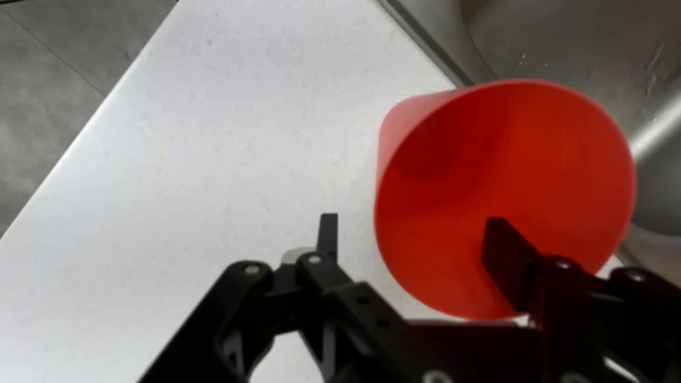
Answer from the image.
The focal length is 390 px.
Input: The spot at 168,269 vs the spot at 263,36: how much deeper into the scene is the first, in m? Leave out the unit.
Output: 0.060
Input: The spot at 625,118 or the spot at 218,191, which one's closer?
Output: spot at 218,191
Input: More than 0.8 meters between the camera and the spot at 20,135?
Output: yes
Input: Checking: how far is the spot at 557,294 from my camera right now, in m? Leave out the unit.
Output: 0.098
